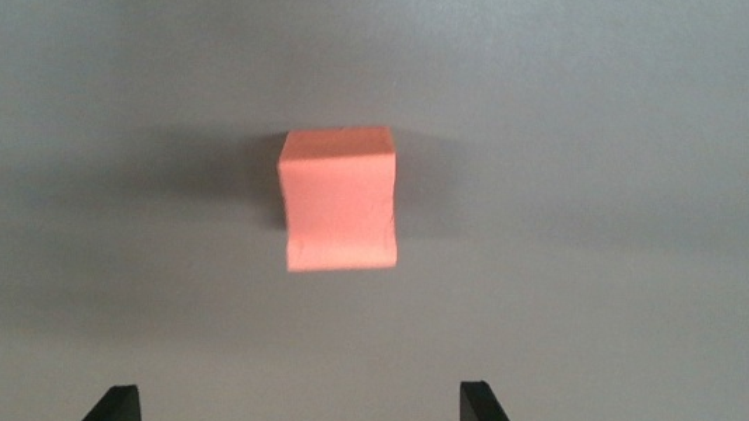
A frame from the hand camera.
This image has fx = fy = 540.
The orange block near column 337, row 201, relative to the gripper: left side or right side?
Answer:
right
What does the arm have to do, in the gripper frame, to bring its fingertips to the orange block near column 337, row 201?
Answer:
right by 1.2 cm, then up by 4.3 cm, then forward by 12.5 cm
